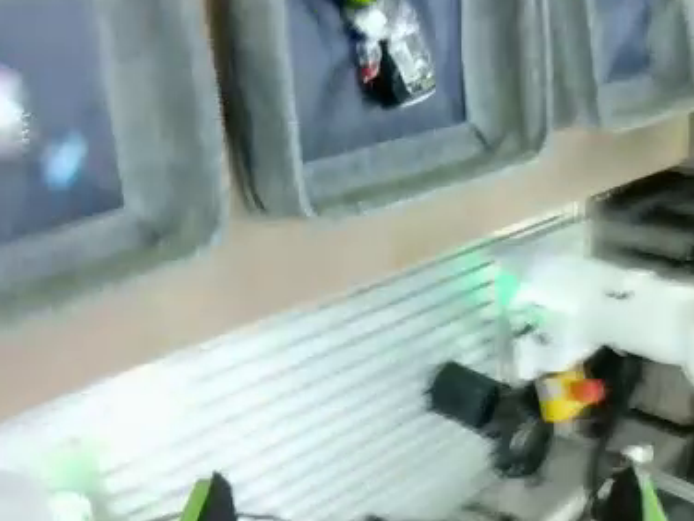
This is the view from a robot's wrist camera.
Tell me how far into the scene the surface at (329, 394) sits, measured from the camera.

79.8 cm

please estimate depth for the surface at (133, 115)

43.1 cm

How far is the surface at (329, 394) away from the surface at (541, 54)?

46.0 cm

Report the depth value at the surface at (412, 294).

84.9 cm

